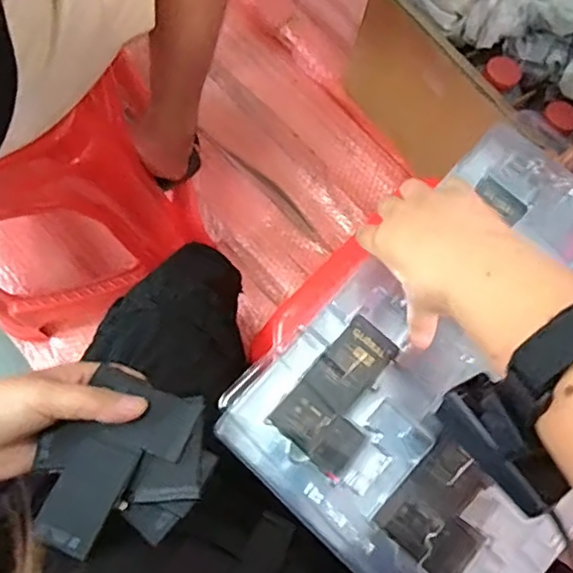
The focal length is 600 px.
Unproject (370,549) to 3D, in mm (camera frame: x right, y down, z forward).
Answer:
(58, 182, 413)

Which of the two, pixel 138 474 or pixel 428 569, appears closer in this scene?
pixel 138 474

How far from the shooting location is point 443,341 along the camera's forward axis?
0.451 meters

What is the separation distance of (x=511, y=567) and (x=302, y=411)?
17.6cm

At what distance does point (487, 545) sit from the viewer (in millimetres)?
415

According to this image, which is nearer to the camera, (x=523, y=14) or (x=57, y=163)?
(x=57, y=163)

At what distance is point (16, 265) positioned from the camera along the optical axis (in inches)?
43.15

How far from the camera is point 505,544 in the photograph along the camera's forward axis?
0.413 metres

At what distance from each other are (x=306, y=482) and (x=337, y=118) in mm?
837

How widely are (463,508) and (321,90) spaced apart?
893 millimetres

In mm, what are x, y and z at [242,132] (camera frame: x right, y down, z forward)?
(-86, -299, 1157)

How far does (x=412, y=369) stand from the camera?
44.4 cm

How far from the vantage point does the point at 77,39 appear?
0.555 meters

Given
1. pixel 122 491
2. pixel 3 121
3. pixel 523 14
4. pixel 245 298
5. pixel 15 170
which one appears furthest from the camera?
pixel 245 298

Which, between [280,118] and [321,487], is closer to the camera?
[321,487]

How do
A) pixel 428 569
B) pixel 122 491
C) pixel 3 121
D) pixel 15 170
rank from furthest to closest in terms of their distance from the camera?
pixel 15 170 → pixel 3 121 → pixel 428 569 → pixel 122 491

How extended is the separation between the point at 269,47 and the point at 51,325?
0.667 meters

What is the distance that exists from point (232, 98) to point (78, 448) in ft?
3.073

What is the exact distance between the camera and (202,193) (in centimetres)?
111.0

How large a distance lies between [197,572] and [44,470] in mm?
110

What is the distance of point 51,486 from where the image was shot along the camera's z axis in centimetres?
34.8

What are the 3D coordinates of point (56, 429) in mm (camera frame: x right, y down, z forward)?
(-141, 87, 364)

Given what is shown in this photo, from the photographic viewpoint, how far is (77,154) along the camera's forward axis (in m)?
0.664
